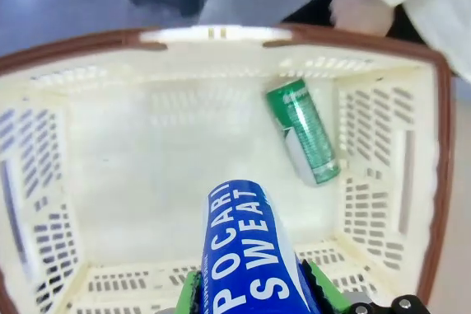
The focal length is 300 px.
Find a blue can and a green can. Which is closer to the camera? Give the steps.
Blue can: at (252, 259), depth ≈ 12.1 cm
Green can: at (303, 131), depth ≈ 33.8 cm
Comparison: 12.1 < 33.8
Closer to the camera: blue can
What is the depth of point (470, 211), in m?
0.488
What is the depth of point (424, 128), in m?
0.226
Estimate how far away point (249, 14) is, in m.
0.345
